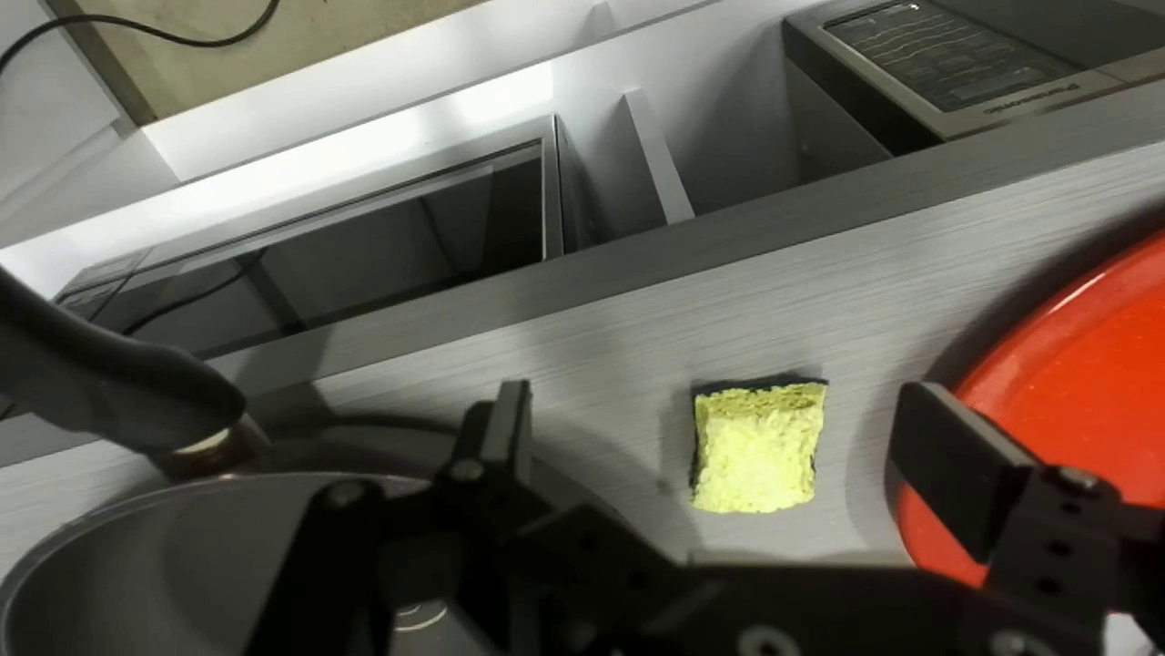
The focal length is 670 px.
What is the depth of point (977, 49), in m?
0.411
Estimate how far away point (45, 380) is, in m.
0.175
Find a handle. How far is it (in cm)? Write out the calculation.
Location: (127, 390)
Endpoints: (80, 430), (123, 337)
Size in the image = √((123 - 80)² + (430 - 337)²) = 102 px
True size ≈ 2.9 cm
Distance = focal length × true size / size in the image = 670 × 2.9 / 102 = 19.0 cm
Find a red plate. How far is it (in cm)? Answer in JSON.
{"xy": [1066, 384], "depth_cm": 27.8}
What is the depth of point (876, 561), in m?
0.359
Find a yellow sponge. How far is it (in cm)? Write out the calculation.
Location: (758, 425)
Endpoints: (697, 445), (814, 448)
Size in the image = √((814 - 697)² + (448 - 445)²) = 117 px
True size ≈ 4.9 cm
Distance = focal length × true size / size in the image = 670 × 4.9 / 117 = 28.1 cm
